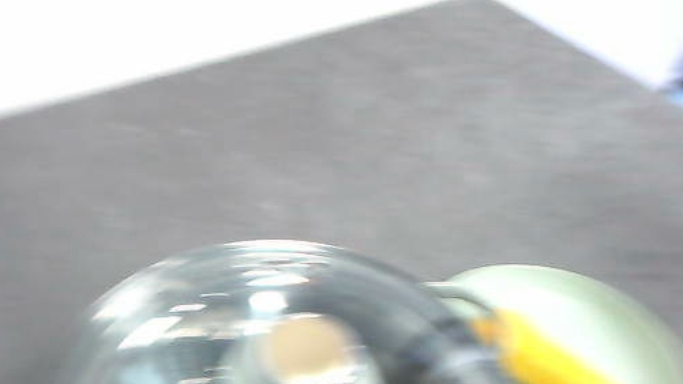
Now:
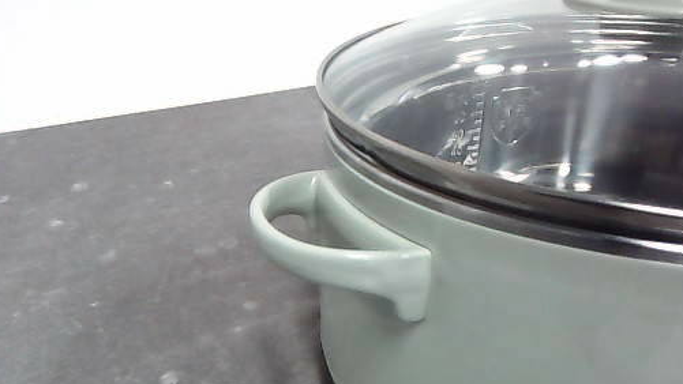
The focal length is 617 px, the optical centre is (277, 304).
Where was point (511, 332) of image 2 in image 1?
out of view
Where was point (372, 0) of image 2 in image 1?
[113, 27]
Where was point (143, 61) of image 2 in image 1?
out of view
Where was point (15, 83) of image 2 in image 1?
out of view
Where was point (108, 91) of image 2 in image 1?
out of view
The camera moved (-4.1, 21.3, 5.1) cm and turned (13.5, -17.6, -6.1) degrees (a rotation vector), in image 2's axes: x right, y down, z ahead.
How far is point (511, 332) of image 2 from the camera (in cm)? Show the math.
In image 1: out of view, so can't triangulate
Estimated depth ≈ 17.9 cm
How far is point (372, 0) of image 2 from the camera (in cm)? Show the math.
In image 1: (113, 27)
Lens distortion: small
Without the rotation = (113, 27) rotated by (-13.5, 17.6, 6.1) degrees = (331, 189)
Shift in y = 189 - 0 = 189 px
Pixels from centre = 189 - 304 = -115 px
Depth = (focal length * move down - pixels from centre * move ahead) / shift = (617 * 21.3 - (-115) * 5.1) / 189 = (13142.1 - (-586.5)) / 189 = 13728.6 / 189 = 72.6 cm
